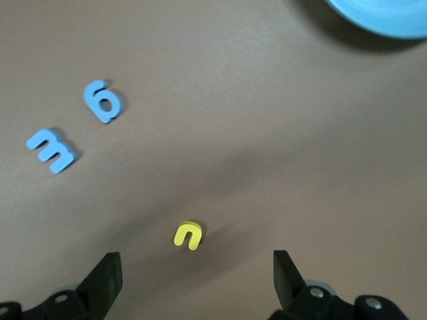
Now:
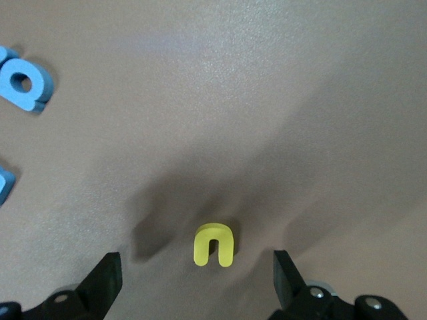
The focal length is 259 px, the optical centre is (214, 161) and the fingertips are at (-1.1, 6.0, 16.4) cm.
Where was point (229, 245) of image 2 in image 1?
[198, 236]
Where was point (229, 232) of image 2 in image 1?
[200, 229]
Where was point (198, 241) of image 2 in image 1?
[180, 230]
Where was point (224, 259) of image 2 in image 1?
[192, 245]
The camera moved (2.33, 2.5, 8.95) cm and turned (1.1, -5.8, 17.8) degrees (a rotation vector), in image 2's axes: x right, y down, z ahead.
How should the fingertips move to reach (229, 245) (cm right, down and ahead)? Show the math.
In image 1: (198, 236)
Lens distortion: small
Corrected for the turn = (198, 236) rotated by (-1.1, 5.8, -17.8) degrees = (248, 239)
Shift in x = 248 − 229 = 19 px
Pixels from centre = 248 − 214 = 34 px
Depth = (focal length × move right − pixels from centre × move ahead) ÷ shift = (259 × 2.33 − 34 × 8.95) ÷ 19 = (603.47 − 304.3) ÷ 19 = 299.17 ÷ 19 = 15.7 cm
Right of the camera = (x − centre x) × depth ÷ focal length = (229 − 214) × 15.7 ÷ 259 = 0.9 cm
Down from the camera = (y − centre y) × depth ÷ focal length = (245 − 161) × 15.7 ÷ 259 = 5.1 cm
Offset = (right, down, depth) − fingertips = (0.9, 5.1, 15.7) − (-1.1, 6.0, 16.4) = (2.0, -0.9, -0.7) cm
Between the fingers? yes
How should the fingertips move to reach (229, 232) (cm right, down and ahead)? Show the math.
In image 1: (200, 229)
Lens distortion: small
Corrected for the turn = (200, 229) rotated by (-1.1, 5.8, -17.8) degrees = (248, 232)
Shift in x = 248 − 229 = 19 px
Pixels from centre = 248 − 214 = 34 px
Depth = (focal length × move right − pixels from centre × move ahead) ÷ shift = (259 × 2.33 − 34 × 8.95) ÷ 19 = (603.47 − 304.3) ÷ 19 = 299.17 ÷ 19 = 15.7 cm
Right of the camera = (x − centre x) × depth ÷ focal length = (229 − 214) × 15.7 ÷ 259 = 0.9 cm
Down from the camera = (y − centre y) × depth ÷ focal length = (232 − 161) × 15.7 ÷ 259 = 4.3 cm
Offset = (right, down, depth) − fingertips = (0.9, 4.3, 15.7) − (-1.1, 6.0, 16.4) = (2.0, -1.7, -0.7) cm
Between the fingers? maybe
